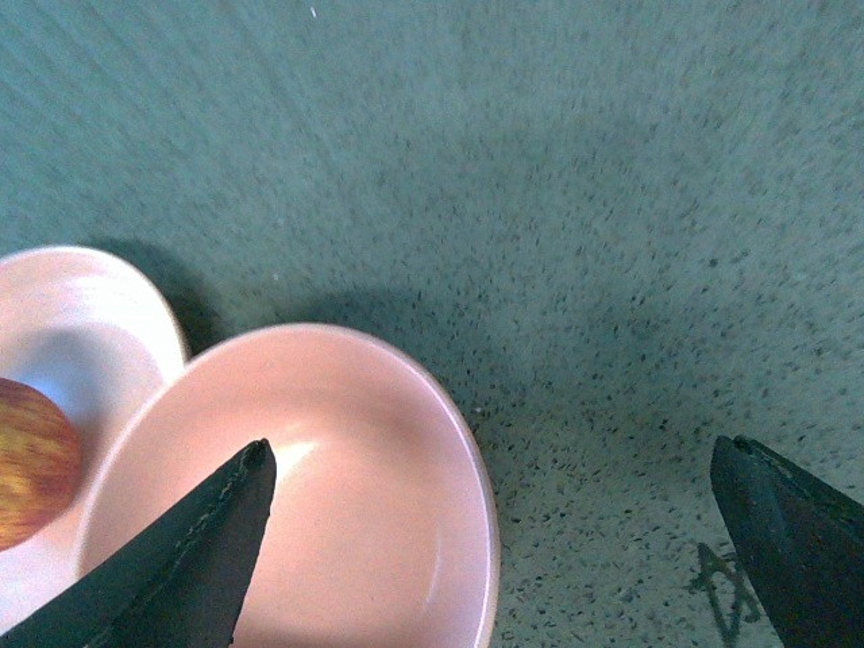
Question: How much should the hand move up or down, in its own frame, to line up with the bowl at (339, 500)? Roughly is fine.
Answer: down by 0.09 m

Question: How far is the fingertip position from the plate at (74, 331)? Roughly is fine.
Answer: 0.26 m

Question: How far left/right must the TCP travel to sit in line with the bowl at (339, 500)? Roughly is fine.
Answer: left by 0.04 m

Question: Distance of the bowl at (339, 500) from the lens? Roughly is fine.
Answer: 0.21 m

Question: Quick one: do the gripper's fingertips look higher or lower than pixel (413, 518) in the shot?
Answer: higher

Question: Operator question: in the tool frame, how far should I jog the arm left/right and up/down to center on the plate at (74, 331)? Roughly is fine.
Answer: left by 0.19 m and down by 0.07 m

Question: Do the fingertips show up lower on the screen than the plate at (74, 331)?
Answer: yes

